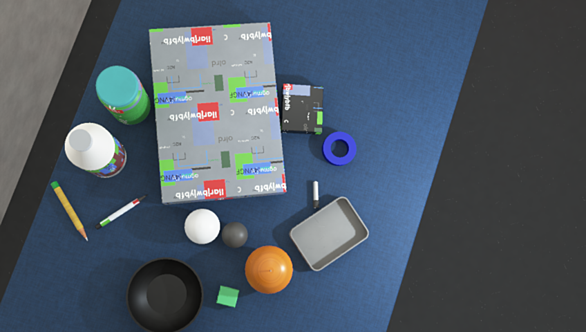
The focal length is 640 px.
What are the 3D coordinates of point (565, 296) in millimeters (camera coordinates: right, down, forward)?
(786, 376, 1838)

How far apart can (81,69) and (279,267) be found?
1037 millimetres

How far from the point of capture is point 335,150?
1.103 meters

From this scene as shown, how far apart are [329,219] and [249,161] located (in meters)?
0.174

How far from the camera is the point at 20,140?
1623 mm

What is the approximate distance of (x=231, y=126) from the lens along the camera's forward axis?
103.4cm

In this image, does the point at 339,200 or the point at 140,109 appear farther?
the point at 339,200

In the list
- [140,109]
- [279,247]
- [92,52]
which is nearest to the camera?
[140,109]

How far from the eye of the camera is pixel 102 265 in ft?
3.413

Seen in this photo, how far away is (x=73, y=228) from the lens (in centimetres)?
104.2

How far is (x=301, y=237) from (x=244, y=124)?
213mm

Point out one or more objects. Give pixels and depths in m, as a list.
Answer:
- box (216,113): 1.033 m
- pen (119,212): 1.044 m

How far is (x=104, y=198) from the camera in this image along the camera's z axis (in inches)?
41.44

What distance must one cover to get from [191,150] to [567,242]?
1298 mm

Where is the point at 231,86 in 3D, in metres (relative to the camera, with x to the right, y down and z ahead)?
(-0.101, -0.129, 1.041)

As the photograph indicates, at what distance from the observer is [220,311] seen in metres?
1.052

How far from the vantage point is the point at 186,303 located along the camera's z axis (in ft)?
3.417

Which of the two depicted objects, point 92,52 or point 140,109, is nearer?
point 140,109
